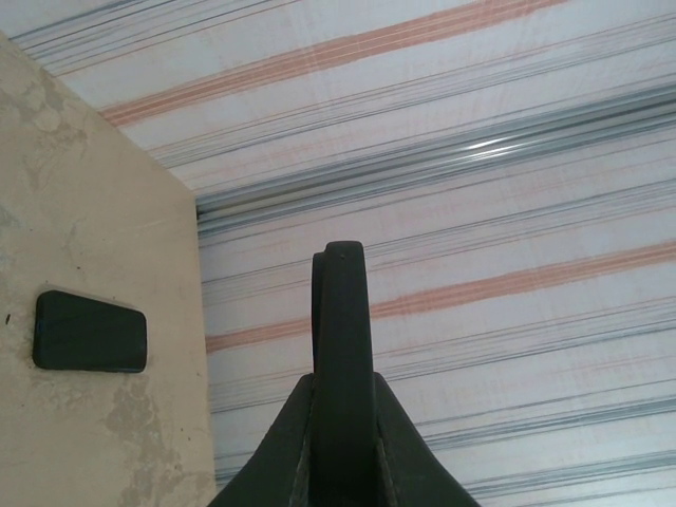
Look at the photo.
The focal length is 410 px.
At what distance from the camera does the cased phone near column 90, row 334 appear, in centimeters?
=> 42.5 cm
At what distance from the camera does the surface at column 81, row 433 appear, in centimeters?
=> 39.7 cm
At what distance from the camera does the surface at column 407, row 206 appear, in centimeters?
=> 77.1 cm
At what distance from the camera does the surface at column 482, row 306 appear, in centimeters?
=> 70.0 cm
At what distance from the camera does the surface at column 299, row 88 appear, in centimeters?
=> 56.2 cm
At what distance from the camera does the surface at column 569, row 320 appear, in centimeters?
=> 67.2 cm
